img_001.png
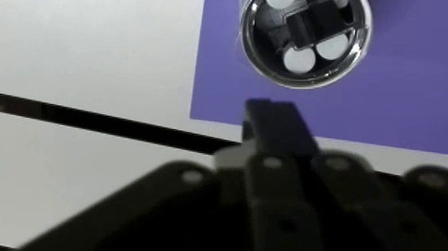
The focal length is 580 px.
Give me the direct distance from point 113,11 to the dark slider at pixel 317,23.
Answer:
18.7 cm.
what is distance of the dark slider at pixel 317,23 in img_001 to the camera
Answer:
38.5 cm.
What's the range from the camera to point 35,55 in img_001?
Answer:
50.1 cm.
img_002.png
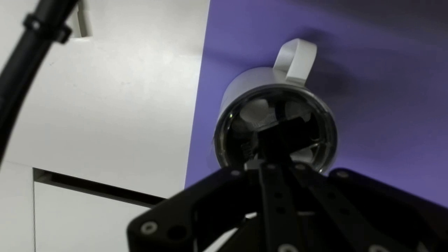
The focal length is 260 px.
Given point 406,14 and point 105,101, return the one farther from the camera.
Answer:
Point 105,101.
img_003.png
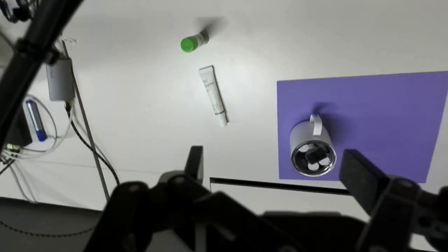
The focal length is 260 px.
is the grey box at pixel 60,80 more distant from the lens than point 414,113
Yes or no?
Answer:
Yes.
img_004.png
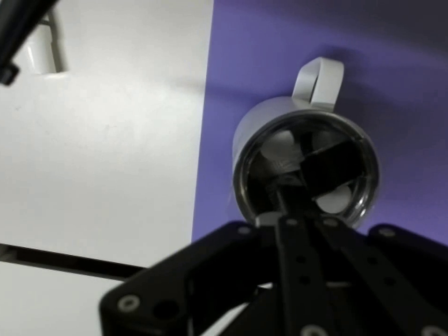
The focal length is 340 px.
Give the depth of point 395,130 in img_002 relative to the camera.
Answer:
27.2 cm.
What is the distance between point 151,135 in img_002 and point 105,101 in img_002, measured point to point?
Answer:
6.1 cm.
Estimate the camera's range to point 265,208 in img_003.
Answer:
71.3 cm.
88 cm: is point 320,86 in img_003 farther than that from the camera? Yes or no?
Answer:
No.
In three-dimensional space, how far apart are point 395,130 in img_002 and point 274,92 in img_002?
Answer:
18.2 cm.
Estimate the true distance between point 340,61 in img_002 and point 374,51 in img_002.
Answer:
3.2 cm.
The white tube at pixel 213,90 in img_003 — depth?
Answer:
57.6 cm.
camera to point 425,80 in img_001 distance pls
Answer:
50.5 cm.
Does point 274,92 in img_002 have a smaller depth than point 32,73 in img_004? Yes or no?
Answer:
Yes.
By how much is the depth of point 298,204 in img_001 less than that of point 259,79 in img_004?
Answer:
16.9 cm.
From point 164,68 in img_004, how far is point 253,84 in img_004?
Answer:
7.2 cm.
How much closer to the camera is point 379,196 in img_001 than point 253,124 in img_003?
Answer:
49.2 cm.
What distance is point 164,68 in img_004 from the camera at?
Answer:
27.8 cm.
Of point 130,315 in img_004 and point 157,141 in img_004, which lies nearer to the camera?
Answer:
Point 130,315 in img_004.
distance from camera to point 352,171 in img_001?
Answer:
13.0 cm.
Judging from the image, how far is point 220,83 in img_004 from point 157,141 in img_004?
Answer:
7.4 cm.
